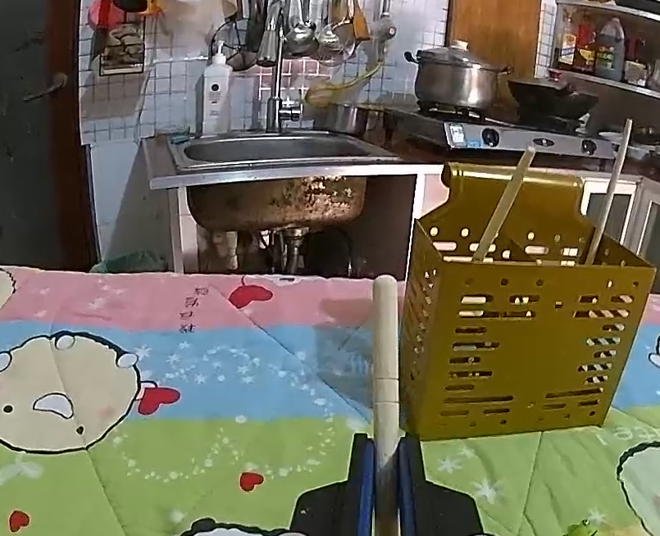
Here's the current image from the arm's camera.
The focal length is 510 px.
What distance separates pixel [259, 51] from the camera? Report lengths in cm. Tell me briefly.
From the viewpoint of this photo, pixel [259, 51] is 139.7 centimetres away.
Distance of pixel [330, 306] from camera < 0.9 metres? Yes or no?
Yes.
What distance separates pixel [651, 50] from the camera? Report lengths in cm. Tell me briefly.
The distance from the camera to pixel [651, 50] is 170.6 centimetres.
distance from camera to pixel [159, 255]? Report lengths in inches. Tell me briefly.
From where the picture was taken, pixel [159, 255] is about 62.9 inches away.
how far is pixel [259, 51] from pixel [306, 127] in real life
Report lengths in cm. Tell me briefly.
A straight line from pixel [306, 127] to pixel [259, 51] would be 29.3 centimetres long.
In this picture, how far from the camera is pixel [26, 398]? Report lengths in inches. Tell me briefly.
Seen from the camera, pixel [26, 398] lies at a depth of 12.5 inches.
